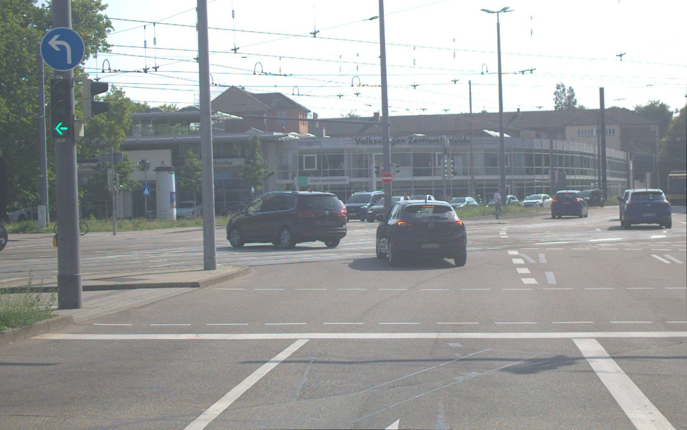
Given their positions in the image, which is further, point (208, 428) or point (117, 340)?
point (117, 340)

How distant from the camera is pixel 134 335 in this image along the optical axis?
13.7m

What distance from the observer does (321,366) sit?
11.1 meters

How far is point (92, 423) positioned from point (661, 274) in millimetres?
18127

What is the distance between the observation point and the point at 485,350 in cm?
1232

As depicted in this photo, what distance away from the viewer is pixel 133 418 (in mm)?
8491

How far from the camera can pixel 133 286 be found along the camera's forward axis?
20803 millimetres

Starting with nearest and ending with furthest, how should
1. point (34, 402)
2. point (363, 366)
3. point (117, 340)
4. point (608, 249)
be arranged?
point (34, 402) < point (363, 366) < point (117, 340) < point (608, 249)

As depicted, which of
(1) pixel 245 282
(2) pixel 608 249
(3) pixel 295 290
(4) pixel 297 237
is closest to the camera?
(3) pixel 295 290

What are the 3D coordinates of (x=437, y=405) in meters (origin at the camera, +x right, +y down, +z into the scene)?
(0.71, 1.42, 9.03)

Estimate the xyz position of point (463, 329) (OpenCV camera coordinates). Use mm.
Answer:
(1423, 1374, 14296)

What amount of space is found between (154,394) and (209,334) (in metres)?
4.27

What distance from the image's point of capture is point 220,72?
24.2 m

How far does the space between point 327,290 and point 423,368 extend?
31.6 ft

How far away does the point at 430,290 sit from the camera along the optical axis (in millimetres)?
20567

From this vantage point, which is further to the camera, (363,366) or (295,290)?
(295,290)

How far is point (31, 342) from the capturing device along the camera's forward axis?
12988 mm

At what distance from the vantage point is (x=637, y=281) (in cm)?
2233

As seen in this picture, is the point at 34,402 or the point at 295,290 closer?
the point at 34,402

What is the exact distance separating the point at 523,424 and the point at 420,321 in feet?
22.8

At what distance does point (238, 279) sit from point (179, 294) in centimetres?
345

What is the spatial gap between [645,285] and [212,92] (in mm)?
9025

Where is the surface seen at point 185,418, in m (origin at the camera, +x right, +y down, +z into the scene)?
(-1.08, 1.43, 8.50)
